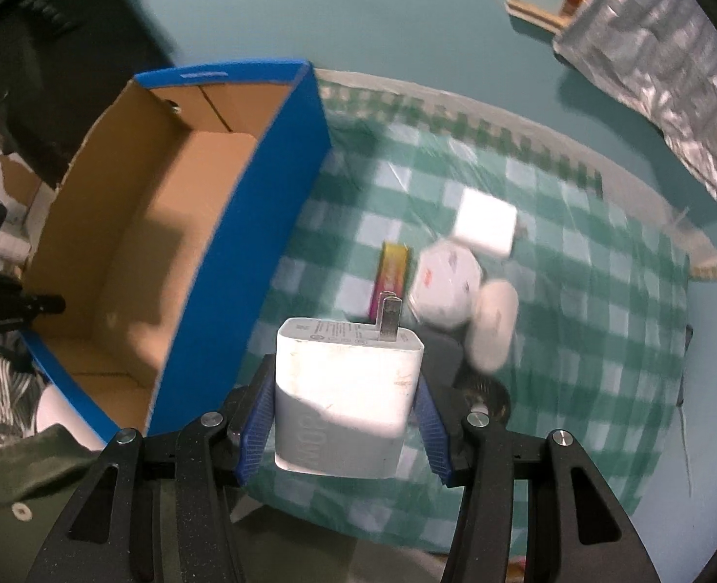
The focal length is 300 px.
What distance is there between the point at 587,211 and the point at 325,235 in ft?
1.035

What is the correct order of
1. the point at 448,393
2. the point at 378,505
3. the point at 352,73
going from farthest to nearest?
the point at 352,73 → the point at 378,505 → the point at 448,393

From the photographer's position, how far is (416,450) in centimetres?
24.7

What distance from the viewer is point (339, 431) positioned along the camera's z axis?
0.102 meters

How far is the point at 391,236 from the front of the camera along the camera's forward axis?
29.0cm

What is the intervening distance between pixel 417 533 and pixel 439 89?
2.745 ft

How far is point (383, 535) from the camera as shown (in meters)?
0.229

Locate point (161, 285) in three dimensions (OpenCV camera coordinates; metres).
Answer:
(-0.225, -0.006, 0.294)

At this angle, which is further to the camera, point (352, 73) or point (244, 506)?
point (352, 73)

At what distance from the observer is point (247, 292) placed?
0.805 ft

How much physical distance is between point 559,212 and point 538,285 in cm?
9.7

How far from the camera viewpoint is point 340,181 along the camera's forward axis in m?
0.305

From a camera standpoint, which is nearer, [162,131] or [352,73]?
[162,131]

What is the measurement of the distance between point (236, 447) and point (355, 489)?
232mm

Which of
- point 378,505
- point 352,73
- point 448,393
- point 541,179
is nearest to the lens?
point 448,393

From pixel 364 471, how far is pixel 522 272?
0.250 meters

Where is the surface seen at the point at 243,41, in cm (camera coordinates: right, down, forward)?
(-30.7, -68.4, 56.8)

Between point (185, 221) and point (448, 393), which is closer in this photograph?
point (448, 393)

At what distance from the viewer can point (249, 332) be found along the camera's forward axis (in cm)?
27.1

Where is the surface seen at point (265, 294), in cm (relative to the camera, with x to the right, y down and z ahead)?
(-9.0, 0.3, 28.3)

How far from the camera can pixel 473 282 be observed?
257 mm

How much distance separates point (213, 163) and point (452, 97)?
0.600 m

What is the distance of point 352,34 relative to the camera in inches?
19.88
